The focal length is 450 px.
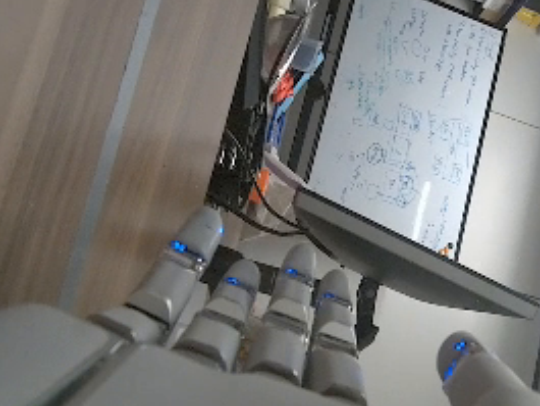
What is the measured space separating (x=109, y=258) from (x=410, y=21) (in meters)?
2.12

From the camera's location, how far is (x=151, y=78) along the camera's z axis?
1.014 ft

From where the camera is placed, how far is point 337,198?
6.740 feet

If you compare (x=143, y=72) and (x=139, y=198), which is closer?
(x=143, y=72)

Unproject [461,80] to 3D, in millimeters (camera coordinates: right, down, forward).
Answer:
(908, -533, 2077)

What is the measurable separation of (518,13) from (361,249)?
2.35 m

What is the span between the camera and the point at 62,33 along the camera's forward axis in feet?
0.69

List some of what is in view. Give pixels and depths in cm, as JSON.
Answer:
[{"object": "whiteboard", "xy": [408, 131], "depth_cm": 207.1}]

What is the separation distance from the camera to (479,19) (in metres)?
2.10

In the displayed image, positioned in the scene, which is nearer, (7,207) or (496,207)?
(7,207)

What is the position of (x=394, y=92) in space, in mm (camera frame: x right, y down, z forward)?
(585, -467, 2091)

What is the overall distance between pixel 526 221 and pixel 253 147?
2040mm

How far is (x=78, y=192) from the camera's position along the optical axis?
0.25m

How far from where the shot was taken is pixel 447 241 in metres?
2.01

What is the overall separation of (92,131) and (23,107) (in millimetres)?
55

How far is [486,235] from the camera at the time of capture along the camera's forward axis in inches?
88.45

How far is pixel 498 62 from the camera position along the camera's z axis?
2073 millimetres

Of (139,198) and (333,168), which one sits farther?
(333,168)
